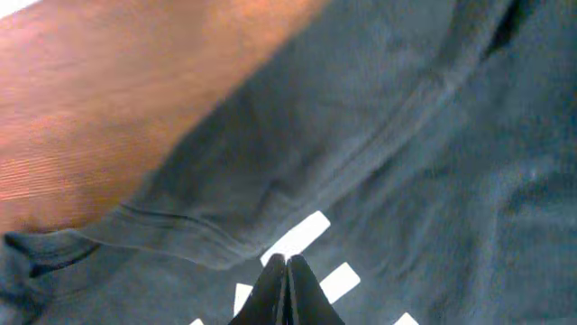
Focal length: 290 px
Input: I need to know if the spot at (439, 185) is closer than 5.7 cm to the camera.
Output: No.
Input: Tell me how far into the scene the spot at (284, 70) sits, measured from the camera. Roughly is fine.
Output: 16 cm.
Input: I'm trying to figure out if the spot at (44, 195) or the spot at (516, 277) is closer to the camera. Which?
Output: The spot at (516, 277).
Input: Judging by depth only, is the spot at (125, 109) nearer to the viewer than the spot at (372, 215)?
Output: No.
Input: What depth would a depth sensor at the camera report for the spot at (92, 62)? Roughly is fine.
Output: 21 cm.
